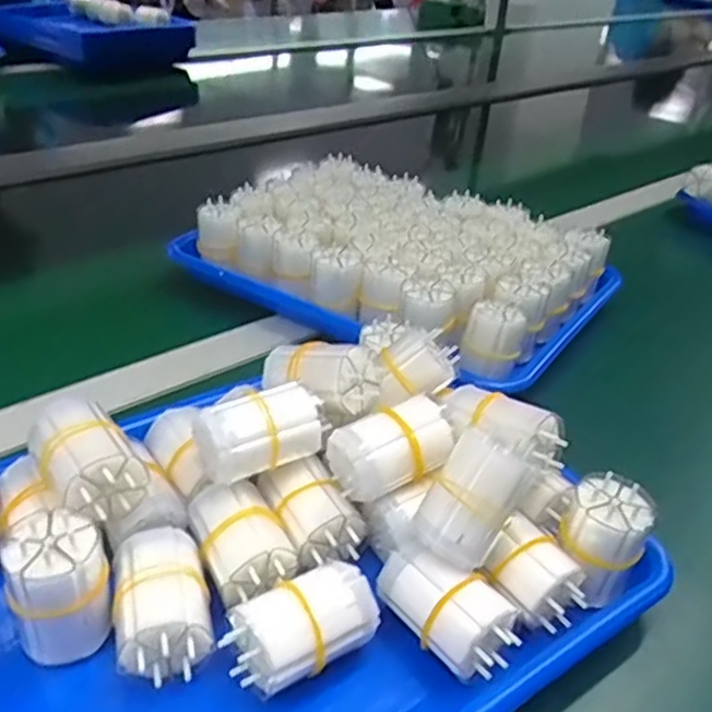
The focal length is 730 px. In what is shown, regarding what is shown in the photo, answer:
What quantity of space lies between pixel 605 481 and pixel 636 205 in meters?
0.67

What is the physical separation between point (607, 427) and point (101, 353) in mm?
1238

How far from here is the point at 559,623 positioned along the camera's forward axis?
0.34 m

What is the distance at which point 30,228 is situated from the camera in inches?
66.39

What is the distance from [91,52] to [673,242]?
102.6cm

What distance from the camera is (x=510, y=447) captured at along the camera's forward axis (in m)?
0.36

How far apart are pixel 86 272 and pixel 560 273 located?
1417 millimetres

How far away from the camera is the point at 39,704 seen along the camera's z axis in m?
0.31

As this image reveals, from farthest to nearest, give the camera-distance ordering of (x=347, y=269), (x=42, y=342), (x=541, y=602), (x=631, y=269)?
(x=42, y=342) → (x=631, y=269) → (x=347, y=269) → (x=541, y=602)

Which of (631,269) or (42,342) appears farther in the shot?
(42,342)

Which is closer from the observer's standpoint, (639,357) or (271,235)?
(271,235)

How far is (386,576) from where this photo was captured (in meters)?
0.34

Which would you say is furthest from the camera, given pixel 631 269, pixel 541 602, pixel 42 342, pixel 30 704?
pixel 42 342

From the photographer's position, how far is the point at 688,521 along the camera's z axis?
43.27 inches

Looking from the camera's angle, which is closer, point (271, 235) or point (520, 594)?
point (520, 594)

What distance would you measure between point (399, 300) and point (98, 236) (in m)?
1.33

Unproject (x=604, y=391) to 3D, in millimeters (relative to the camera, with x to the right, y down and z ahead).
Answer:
(356, 51, 1046)

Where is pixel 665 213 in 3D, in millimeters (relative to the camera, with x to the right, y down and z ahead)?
(364, -168, 859)

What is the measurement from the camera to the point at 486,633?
1.027 ft

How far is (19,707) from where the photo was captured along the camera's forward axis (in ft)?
0.99

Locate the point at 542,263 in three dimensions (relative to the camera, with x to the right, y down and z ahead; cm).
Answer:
(14.3, -7.1, 56.2)

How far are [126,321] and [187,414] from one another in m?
1.44

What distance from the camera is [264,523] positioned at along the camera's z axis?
0.35 meters
